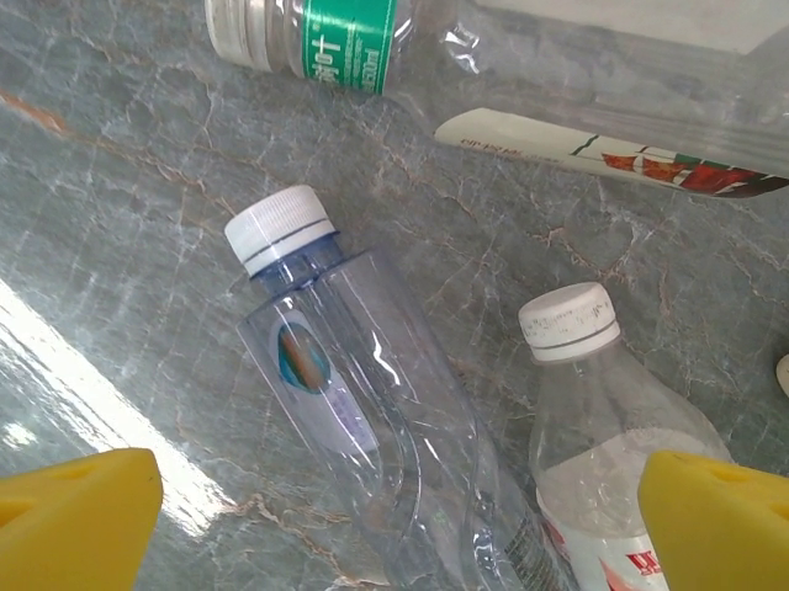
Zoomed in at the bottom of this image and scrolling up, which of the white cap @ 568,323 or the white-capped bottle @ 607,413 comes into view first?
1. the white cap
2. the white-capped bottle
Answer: 2
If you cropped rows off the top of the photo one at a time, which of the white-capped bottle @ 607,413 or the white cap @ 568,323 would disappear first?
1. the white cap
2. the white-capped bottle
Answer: 1
